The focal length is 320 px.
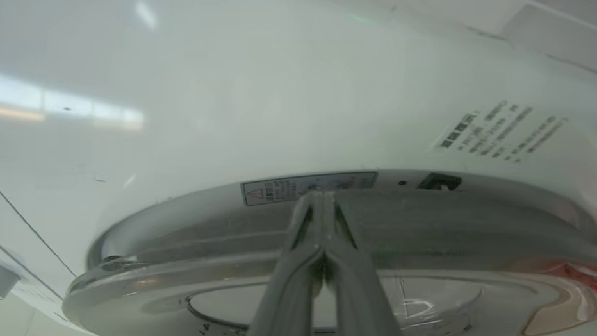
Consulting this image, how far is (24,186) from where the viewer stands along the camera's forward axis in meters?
0.167

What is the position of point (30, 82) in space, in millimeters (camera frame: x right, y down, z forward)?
(-98, -31, 120)

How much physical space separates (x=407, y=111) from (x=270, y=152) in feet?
0.207

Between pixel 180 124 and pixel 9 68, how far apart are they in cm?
5.9

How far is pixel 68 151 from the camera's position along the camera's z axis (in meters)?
0.148

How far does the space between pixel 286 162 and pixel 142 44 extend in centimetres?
7.4

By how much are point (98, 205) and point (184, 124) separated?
0.086 meters

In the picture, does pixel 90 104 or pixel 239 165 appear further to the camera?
pixel 239 165

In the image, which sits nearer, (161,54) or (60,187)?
(161,54)

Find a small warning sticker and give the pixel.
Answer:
(309, 188)

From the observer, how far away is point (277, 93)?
122 mm

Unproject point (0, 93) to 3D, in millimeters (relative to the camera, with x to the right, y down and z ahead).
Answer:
(-113, -28, 124)

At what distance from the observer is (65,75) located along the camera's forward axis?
0.118 m

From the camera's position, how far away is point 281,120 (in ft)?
0.438

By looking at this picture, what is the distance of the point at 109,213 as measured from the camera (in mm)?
185

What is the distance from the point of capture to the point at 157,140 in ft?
0.462

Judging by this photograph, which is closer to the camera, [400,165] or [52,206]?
[400,165]

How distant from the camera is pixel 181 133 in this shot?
138 millimetres
